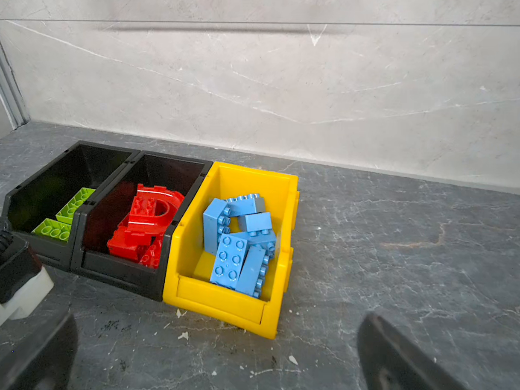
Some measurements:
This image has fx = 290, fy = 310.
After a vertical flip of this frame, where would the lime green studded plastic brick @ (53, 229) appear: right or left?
left
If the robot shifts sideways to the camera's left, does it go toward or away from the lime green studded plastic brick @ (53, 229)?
toward
